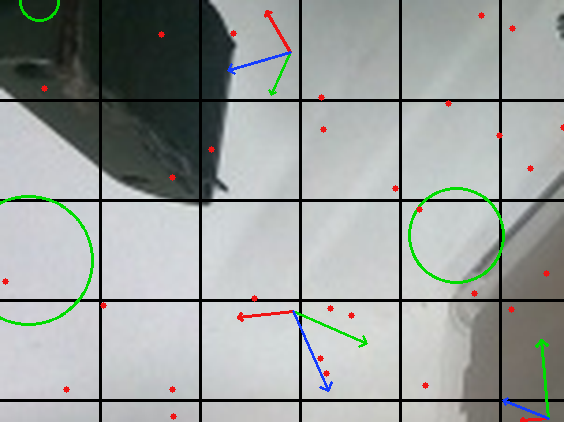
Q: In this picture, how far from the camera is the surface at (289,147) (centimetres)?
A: 14.7 cm.
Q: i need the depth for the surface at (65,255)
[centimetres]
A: 17.7 cm.
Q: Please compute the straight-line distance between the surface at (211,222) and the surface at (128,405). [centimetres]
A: 6.4 cm.
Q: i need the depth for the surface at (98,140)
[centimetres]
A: 8.7 cm.
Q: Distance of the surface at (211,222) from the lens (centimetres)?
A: 16.2 cm.
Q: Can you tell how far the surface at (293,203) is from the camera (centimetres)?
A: 15.5 cm.
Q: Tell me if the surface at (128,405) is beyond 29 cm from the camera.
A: No.
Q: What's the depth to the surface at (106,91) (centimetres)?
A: 7.9 cm.
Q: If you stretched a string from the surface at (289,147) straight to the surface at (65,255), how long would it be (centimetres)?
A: 5.6 cm.
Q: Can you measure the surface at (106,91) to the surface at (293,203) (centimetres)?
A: 7.8 cm.
